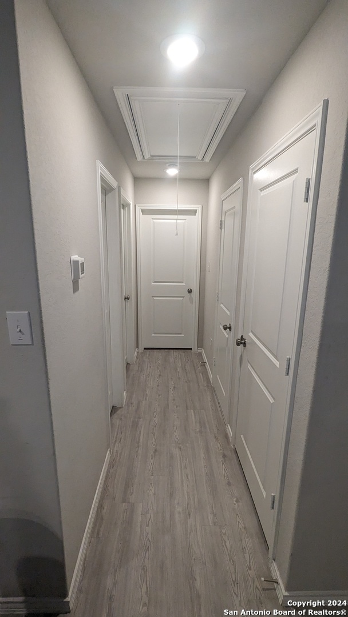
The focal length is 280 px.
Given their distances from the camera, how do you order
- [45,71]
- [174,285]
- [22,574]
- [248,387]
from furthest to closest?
[174,285], [248,387], [22,574], [45,71]

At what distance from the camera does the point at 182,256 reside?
3.82 metres

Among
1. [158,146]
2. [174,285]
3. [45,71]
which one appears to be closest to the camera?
[45,71]

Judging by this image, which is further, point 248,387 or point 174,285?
point 174,285

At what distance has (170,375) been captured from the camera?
10.8 feet

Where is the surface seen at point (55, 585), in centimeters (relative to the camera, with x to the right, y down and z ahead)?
(-50, 116, 117)

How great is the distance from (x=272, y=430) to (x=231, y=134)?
6.66ft

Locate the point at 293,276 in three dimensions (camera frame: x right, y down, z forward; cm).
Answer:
(50, -13, 117)

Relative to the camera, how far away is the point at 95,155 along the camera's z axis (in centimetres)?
164

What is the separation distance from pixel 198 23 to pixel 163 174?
95.1 inches

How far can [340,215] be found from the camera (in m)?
0.89

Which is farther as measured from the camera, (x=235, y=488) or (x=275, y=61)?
(x=235, y=488)

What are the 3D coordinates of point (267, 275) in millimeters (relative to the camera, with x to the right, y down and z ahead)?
(498, -179, 1491)

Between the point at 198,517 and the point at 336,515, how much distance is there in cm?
80

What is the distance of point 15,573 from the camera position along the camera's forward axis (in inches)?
45.8

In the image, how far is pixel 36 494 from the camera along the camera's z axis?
3.59ft

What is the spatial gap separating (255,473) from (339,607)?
59cm

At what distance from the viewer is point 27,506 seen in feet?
3.62

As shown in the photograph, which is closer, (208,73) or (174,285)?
(208,73)

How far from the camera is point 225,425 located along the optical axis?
2.42m

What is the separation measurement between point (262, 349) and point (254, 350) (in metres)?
0.13

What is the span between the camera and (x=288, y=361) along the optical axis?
1.21m

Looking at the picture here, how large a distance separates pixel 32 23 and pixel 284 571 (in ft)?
7.50
